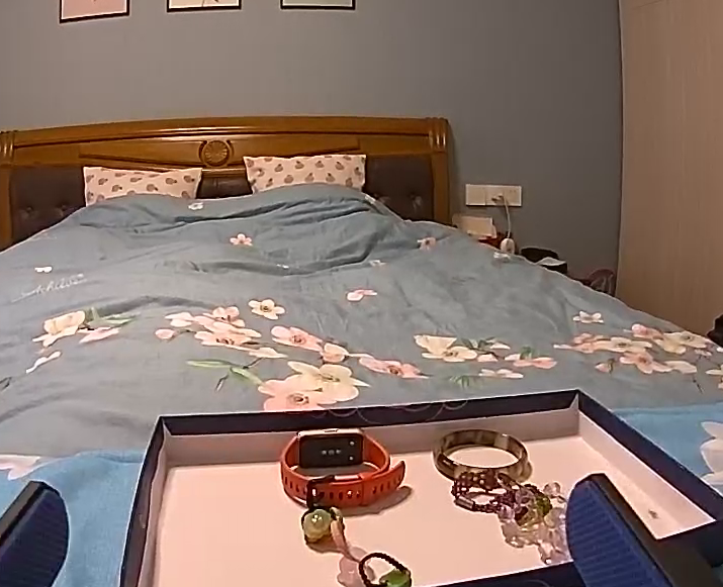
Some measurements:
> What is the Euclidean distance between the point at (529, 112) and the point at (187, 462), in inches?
97.5 inches.
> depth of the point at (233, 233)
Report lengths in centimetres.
191.4 centimetres.
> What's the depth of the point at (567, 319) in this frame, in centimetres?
113.8 centimetres.
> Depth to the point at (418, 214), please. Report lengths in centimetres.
239.3 centimetres.
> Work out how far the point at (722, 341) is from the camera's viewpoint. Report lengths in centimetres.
168.7 centimetres.
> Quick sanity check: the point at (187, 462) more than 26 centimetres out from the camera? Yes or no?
Yes.
